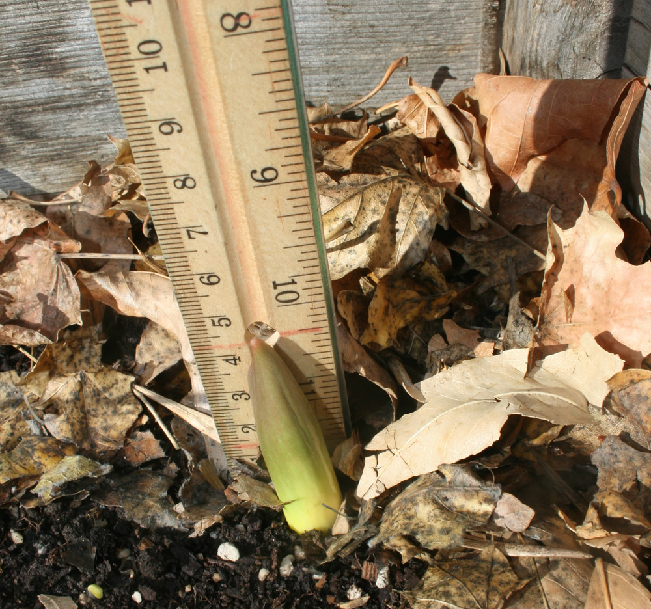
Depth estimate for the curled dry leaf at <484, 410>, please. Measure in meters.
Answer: around 0.158 meters
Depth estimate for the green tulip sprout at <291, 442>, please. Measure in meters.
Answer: around 0.156 meters
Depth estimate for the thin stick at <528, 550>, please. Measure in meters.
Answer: around 0.149 meters
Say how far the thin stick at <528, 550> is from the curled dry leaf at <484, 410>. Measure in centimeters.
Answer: around 2.9 centimeters
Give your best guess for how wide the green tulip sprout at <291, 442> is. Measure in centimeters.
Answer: around 1.3 centimeters
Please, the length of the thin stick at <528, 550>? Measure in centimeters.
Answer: around 2.6 centimeters
